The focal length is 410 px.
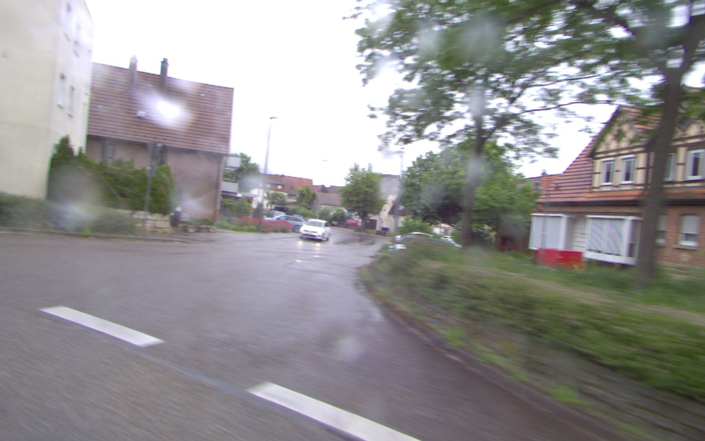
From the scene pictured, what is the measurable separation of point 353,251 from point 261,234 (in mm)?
7127

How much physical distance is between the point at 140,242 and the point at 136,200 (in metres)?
4.60

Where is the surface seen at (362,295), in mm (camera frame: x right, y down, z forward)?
(211, 1558, 8842)

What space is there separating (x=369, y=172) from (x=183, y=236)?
160ft

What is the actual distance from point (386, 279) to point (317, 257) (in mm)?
8367

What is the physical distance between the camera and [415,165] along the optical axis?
60.1 m

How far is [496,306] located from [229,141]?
28.2 meters

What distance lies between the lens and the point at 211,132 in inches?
1187

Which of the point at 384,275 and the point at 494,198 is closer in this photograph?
the point at 384,275

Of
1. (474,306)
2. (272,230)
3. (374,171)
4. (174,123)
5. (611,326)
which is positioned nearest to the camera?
(611,326)

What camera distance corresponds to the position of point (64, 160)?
1610cm

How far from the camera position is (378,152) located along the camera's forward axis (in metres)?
13.5

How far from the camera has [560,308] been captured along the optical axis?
13.8 ft

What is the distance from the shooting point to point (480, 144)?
11.5m

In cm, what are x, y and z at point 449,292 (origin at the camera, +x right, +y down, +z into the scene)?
(140, 101, 595)

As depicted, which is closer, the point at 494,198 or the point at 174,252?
the point at 174,252

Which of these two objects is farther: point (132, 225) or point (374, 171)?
point (374, 171)

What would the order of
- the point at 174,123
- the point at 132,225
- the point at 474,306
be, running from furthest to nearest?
the point at 174,123
the point at 132,225
the point at 474,306

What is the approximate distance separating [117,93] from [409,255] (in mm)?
29626

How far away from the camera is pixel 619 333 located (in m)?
3.61

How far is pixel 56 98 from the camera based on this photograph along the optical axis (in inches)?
625

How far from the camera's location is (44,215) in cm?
1140

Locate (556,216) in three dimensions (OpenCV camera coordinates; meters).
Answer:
(12.59, -0.22, 25.28)
